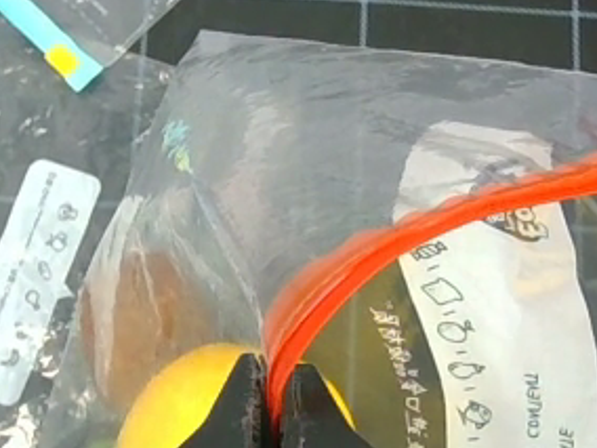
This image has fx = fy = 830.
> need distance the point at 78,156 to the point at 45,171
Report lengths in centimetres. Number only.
1.6
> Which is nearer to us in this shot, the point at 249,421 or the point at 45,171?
point at 249,421
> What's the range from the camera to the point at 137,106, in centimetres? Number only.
38.7
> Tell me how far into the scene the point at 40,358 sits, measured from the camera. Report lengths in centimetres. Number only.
35.8
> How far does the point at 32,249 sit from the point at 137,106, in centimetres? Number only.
8.1
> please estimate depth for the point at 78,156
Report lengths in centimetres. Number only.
37.9
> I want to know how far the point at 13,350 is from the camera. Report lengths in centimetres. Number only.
35.8
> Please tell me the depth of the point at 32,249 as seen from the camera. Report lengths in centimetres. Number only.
36.9
